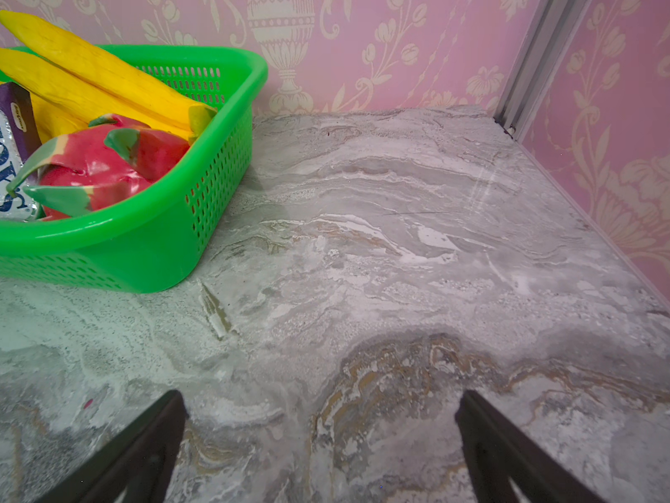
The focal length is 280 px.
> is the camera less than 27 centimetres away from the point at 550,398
yes
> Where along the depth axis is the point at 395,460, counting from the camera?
around 15.0 centimetres
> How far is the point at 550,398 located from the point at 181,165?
around 24.1 centimetres
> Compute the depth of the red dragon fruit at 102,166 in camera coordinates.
around 16.7 centimetres
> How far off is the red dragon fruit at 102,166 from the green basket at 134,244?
around 5.3 centimetres
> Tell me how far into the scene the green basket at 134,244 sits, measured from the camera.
around 16.0 centimetres
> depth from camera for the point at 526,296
around 21.6 centimetres
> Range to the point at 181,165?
around 14.9 centimetres
